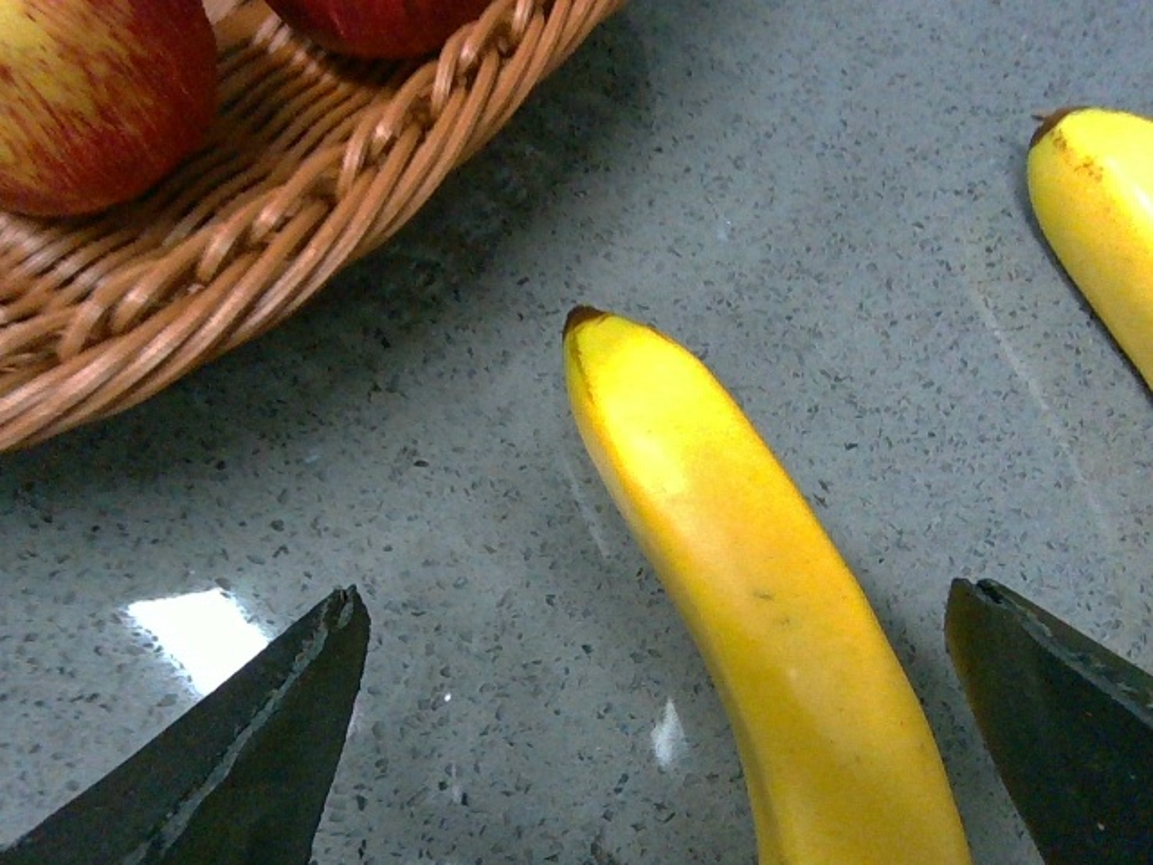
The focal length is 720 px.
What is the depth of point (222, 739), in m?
0.069
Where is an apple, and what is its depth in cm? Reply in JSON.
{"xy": [105, 80], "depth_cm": 12.5}
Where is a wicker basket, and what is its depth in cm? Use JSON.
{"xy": [326, 152], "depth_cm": 11.9}
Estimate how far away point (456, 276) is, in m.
0.185
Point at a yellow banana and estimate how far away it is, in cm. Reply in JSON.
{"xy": [847, 783], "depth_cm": 12.5}
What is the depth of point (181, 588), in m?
0.154
